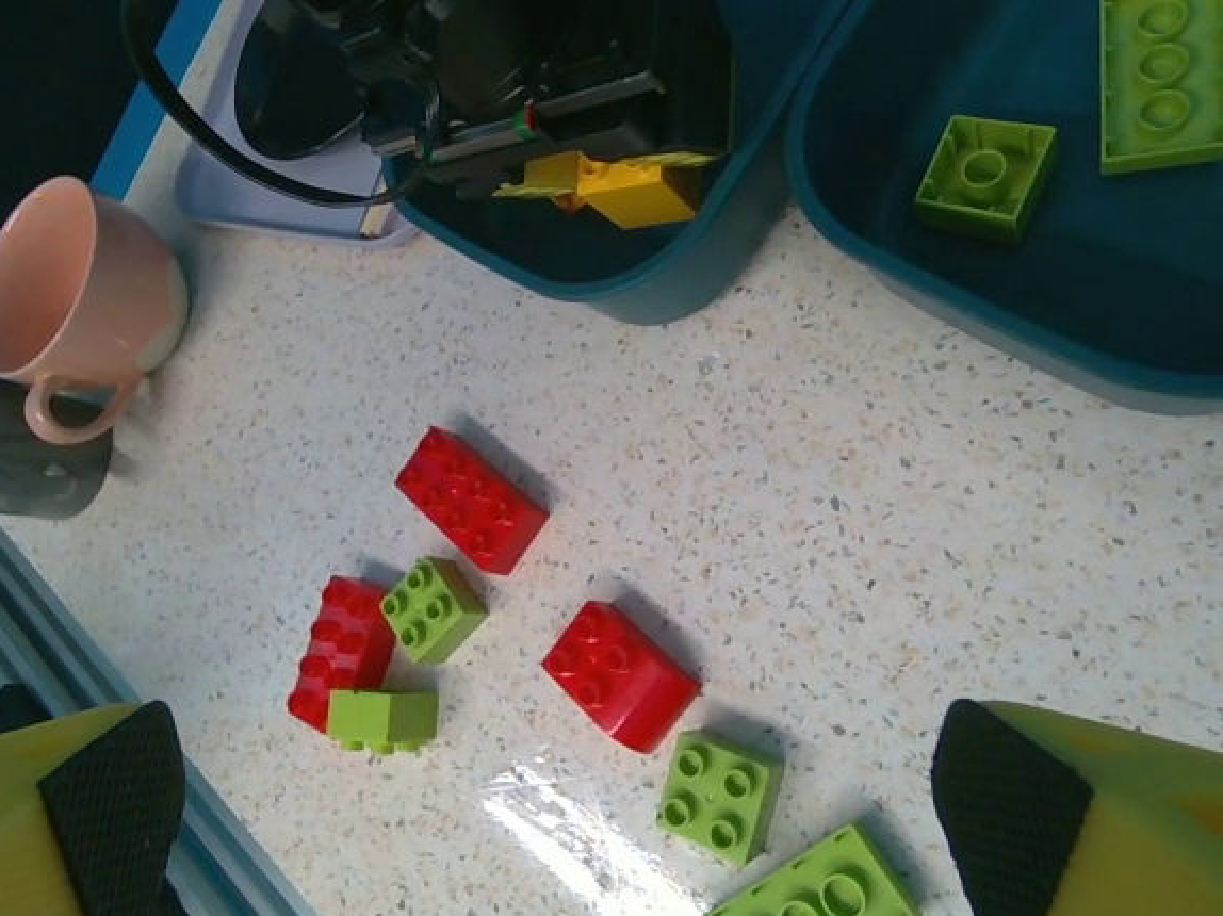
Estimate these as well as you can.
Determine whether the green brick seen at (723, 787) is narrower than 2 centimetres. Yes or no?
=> no
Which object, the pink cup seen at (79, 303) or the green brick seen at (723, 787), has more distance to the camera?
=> the pink cup
